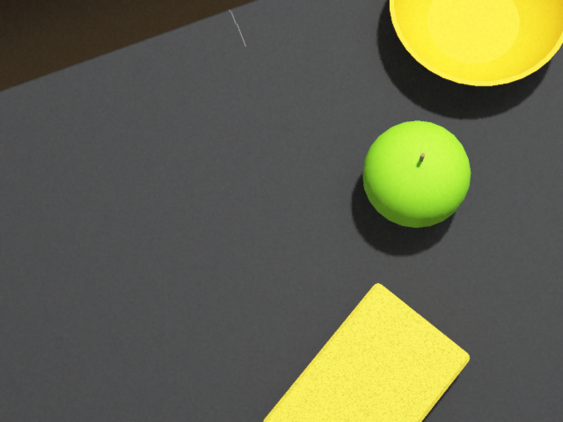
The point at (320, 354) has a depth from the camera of 53.9 cm.
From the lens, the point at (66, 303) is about 58.0 cm away.
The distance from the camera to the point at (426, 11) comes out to 61.2 cm.
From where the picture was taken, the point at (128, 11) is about 104.7 cm away.
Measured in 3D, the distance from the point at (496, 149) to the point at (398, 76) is 8.1 cm.
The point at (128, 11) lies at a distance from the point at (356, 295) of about 59.5 cm.
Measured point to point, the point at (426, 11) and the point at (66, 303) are 30.5 cm apart.
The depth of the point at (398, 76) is 60.7 cm.
